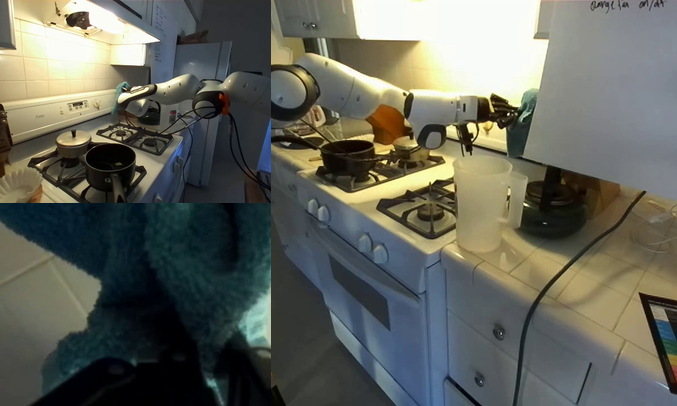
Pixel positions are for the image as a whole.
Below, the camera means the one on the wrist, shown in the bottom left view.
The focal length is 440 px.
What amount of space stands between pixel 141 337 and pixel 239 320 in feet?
0.10

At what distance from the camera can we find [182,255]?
0.13 m

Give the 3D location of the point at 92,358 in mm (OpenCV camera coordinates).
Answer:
(-14, 17, 144)

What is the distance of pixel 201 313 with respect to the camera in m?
0.13

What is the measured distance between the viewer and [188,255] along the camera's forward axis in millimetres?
129

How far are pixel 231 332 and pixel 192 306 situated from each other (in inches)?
0.59

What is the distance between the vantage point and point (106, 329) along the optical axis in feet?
0.48

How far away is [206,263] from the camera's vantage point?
0.13 meters

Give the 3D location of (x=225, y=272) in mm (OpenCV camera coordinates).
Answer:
(26, -9, 129)

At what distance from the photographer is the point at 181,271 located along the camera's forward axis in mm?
127

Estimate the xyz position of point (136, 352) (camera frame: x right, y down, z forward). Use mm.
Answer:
(0, 15, 142)

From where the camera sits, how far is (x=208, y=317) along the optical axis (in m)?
0.13

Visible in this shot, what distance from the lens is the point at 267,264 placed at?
125 mm

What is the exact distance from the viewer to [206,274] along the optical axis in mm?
128

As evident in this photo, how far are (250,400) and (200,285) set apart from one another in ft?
0.11
